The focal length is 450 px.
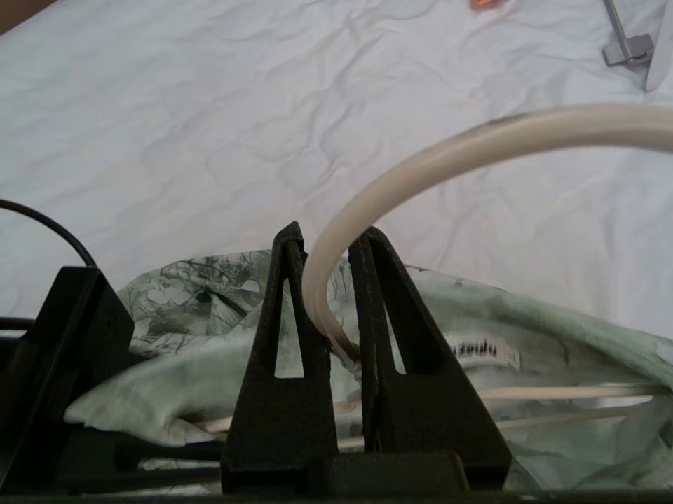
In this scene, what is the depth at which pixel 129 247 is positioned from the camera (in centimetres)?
52.1

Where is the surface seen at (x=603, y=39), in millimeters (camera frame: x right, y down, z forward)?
(339, -272, 609)

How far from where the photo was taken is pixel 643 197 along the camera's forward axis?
52.4 centimetres

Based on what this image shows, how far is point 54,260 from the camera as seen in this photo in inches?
20.51

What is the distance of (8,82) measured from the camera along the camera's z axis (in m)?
0.639

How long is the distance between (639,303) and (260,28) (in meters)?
0.580

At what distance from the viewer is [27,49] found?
664mm

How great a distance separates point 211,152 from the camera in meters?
0.570

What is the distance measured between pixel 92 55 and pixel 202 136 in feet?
0.752

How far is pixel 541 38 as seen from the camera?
0.613m

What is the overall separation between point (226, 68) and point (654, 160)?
1.763 ft

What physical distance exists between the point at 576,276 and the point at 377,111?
29.8 cm

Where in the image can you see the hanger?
[475,136]

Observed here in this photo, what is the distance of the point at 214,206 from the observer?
1.777 ft

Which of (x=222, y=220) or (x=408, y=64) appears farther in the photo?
(x=408, y=64)

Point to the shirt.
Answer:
(545, 330)

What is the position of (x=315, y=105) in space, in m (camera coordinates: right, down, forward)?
(-0.029, -0.192, 0.591)

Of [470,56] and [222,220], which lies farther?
[470,56]
